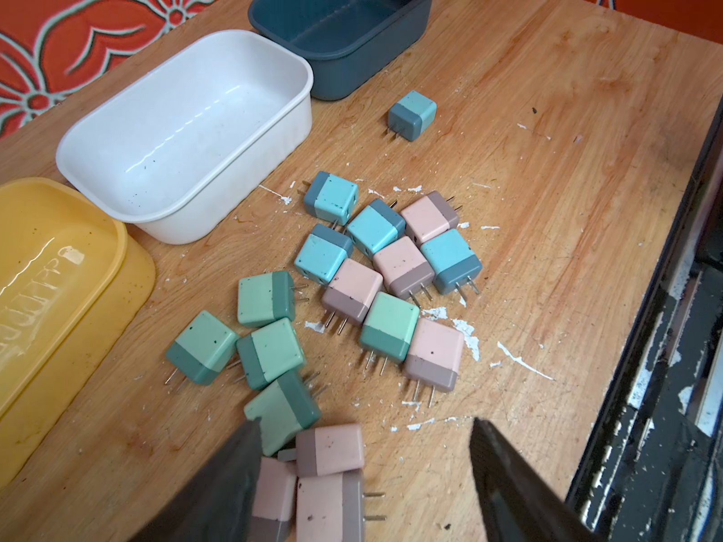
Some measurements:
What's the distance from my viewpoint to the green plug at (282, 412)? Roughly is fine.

233 millimeters

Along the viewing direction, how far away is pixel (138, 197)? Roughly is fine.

339 millimeters

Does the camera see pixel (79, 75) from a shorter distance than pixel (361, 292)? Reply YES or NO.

NO

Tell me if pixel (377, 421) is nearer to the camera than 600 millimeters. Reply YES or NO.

YES

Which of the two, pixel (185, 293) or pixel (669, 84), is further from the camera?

Pixel (669, 84)

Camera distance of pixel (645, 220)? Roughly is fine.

315 millimeters

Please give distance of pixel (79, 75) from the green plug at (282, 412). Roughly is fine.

540 millimeters

